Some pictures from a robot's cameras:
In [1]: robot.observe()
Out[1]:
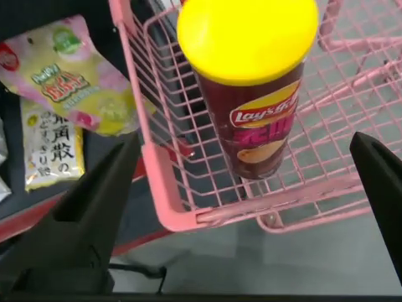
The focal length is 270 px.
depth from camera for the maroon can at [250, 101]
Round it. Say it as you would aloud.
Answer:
fifteen centimetres
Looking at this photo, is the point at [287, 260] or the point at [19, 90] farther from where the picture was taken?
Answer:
the point at [287, 260]
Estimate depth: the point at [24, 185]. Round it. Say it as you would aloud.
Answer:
fifty-eight centimetres
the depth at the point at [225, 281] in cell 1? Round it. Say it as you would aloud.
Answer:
ninety-one centimetres
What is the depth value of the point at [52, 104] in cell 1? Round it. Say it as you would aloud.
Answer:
forty-five centimetres
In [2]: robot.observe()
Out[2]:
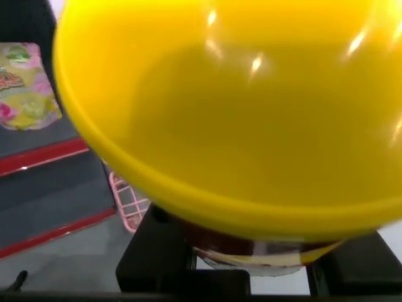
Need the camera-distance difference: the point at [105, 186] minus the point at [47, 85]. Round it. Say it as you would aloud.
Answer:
forty-one centimetres
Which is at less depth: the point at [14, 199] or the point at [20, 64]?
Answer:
the point at [20, 64]
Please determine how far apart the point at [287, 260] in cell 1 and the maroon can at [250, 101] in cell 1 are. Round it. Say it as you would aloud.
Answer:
eighty-three centimetres
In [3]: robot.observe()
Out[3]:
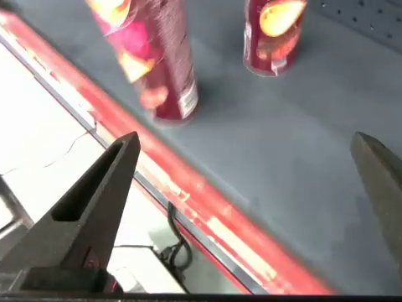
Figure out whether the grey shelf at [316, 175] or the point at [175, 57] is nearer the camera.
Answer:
the point at [175, 57]
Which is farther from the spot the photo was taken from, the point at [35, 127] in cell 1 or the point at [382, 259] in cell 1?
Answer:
the point at [382, 259] in cell 1
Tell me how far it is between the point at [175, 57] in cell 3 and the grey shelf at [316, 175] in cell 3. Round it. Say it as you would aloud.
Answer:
eighteen centimetres
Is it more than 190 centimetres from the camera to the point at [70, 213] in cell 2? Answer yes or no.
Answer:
no
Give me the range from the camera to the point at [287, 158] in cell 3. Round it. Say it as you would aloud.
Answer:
twenty-nine centimetres
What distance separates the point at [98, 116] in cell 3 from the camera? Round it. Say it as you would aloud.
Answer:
thirty-seven centimetres
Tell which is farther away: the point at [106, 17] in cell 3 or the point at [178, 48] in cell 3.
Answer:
the point at [178, 48] in cell 3
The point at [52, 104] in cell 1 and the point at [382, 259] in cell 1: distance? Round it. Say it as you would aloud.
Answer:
eighty-nine centimetres
